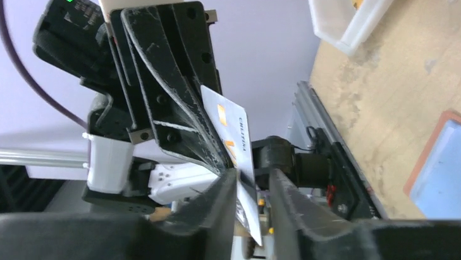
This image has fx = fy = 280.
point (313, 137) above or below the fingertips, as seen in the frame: above
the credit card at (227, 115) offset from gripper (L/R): 1.3 cm to the left
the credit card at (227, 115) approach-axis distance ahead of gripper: 2.0 cm
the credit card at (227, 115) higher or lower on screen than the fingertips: higher
